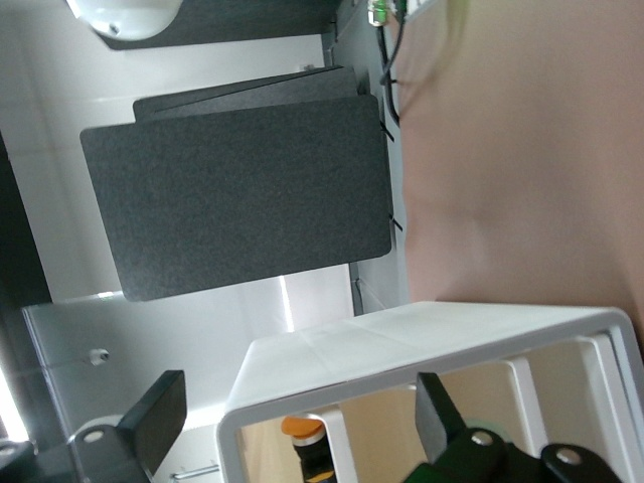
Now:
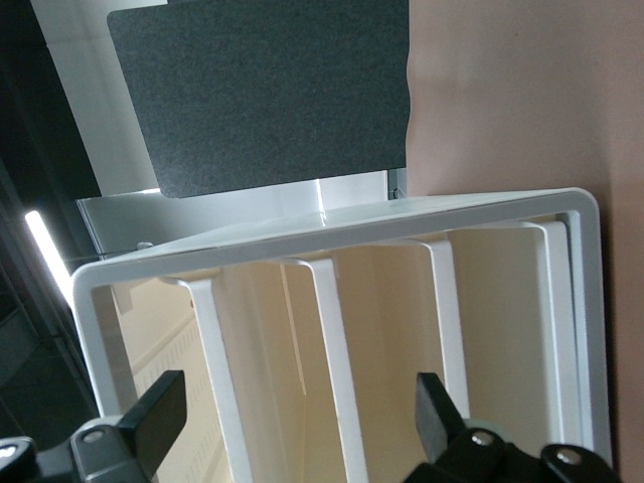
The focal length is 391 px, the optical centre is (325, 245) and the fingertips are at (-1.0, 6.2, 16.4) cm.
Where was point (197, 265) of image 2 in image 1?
[334, 398]
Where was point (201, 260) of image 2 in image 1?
[339, 393]
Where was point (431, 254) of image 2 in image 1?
[513, 369]
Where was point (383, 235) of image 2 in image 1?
[481, 359]
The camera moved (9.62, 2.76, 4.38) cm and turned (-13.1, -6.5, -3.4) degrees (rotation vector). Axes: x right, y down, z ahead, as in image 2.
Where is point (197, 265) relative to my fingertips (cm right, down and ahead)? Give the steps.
In image 1: (334, 398)
Lens distortion: small
With the camera's turn undone = (334, 398) rotated by (13.1, 6.5, 3.4) degrees = (371, 304)
Shift in x = 371 − 197 = 174 px
Pixels from centre = 371 − 325 = 46 px
Depth = (focal length × move right − pixels from centre × move ahead) ÷ shift = (391 × 9.62 − 46 × 4.38) ÷ 174 = (3761.42 − 201.48) ÷ 174 = 3559.94 ÷ 174 = 20.5 cm
Right of the camera = (x − centre x) × depth ÷ focal length = (197 − 325) × 20.5 ÷ 391 = -6.7 cm
Down from the camera = (y − centre y) × depth ÷ focal length = (265 − 245) × 20.5 ÷ 391 = 1.0 cm
From the fingertips = (right, down, depth) − fingertips = (-6.7, 1.0, 20.5) − (-1.0, 6.2, 16.4) = (-5.7, -5.2, 4.1) cm
If I closed now, would that point be between the fingertips? no
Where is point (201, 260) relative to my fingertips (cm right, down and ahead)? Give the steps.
In image 1: (339, 393)
Lens distortion: small
With the camera's turn undone = (339, 393) rotated by (13.1, 6.5, 3.4) degrees = (376, 300)
Shift in x = 376 − 201 = 175 px
Pixels from centre = 376 − 325 = 51 px
Depth = (focal length × move right − pixels from centre × move ahead) ÷ shift = (391 × 9.62 − 51 × 4.38) ÷ 175 = (3761.42 − 223.38) ÷ 175 = 3538.04 ÷ 175 = 20.2 cm
Right of the camera = (x − centre x) × depth ÷ focal length = (201 − 325) × 20.2 ÷ 391 = -6.4 cm
Down from the camera = (y − centre y) × depth ÷ focal length = (260 − 245) × 20.2 ÷ 391 = 0.8 cm
From the fingertips = (right, down, depth) − fingertips = (-6.4, 0.8, 20.2) − (-1.0, 6.2, 16.4) = (-5.4, -5.4, 3.8) cm
If I closed now, would that point be between the fingertips? no
